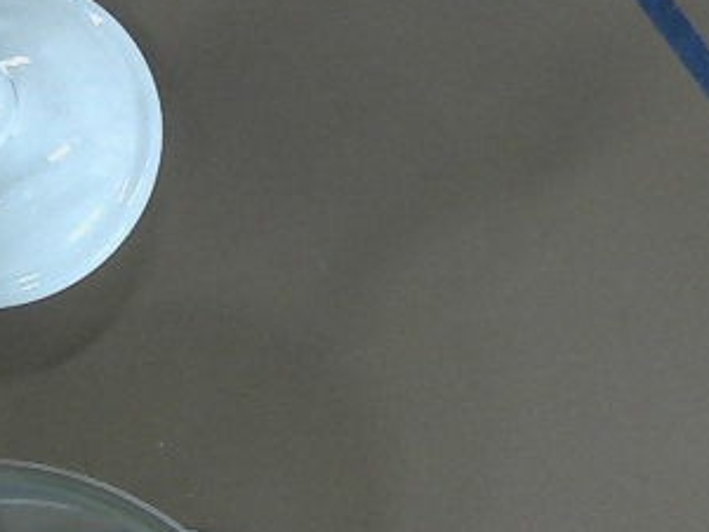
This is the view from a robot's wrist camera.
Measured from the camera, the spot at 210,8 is 355 millimeters away.
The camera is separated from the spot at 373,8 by 357 millimeters.
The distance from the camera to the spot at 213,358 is 335 millimeters.
